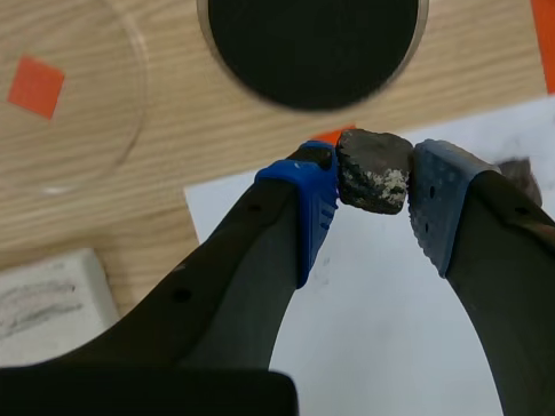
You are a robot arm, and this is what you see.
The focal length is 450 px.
Depth-wise, which is further back, the small dark mineral at pixel column 374, row 172 or the red square at pixel column 46, row 88? Answer: the red square
If you measured straight from the small dark mineral at pixel column 374, row 172 to the white paper at pixel column 423, row 340 with a ruler, what would you get? A rough figure will do. Write numbers in words. Answer: ten centimetres
Does the small dark mineral at pixel column 374, row 172 fit in 1 centimetre of space side to side? Write 1 for yes and 0 for no. Answer: 0
Can you estimate how wide the red square at pixel column 46, row 88 actually is? A rough figure will do. Write numbers in words. Answer: two centimetres
